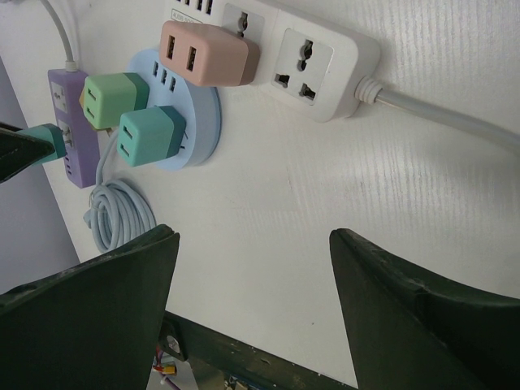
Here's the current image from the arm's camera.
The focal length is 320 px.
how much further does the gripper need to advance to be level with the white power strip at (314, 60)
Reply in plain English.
Projected onto the approach axis, the distance from the fingertips to the white power strip at (314, 60) comes to 0.086 metres.
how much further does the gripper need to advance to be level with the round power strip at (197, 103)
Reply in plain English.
Projected onto the approach axis, the distance from the fingertips to the round power strip at (197, 103) comes to 0.134 metres.
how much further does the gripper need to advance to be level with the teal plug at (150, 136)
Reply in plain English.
Projected onto the approach axis, the distance from the fingertips to the teal plug at (150, 136) comes to 0.105 metres.
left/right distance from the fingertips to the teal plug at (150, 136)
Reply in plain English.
To be in line with the teal plug at (150, 136), the fingertips should slide 0.079 metres to the left.
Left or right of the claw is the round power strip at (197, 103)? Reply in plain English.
Measured against the claw, the round power strip at (197, 103) lies left.
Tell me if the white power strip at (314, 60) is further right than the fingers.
Yep
